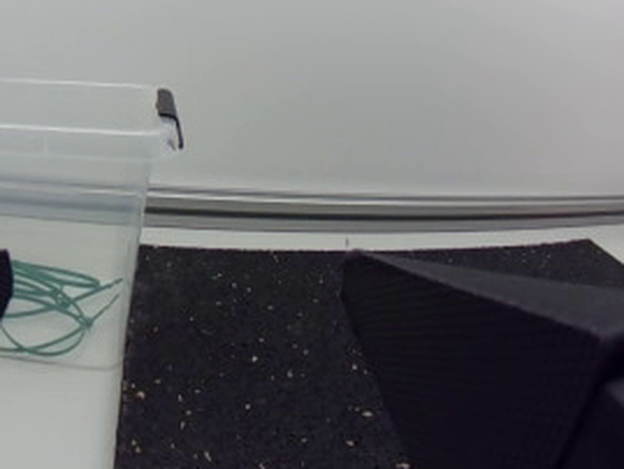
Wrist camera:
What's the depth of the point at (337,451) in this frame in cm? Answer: 29.9 cm
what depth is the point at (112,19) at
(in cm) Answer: 52.7 cm
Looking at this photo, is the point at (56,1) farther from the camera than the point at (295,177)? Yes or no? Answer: No
